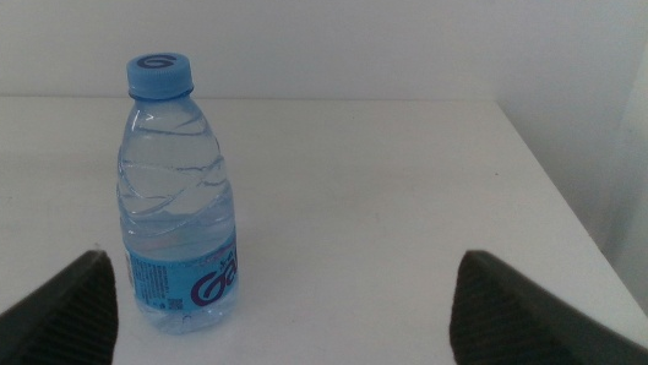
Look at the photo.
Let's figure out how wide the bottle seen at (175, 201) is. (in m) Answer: About 0.062 m across.
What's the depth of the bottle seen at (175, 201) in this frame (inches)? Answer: It's about 11.2 in away.
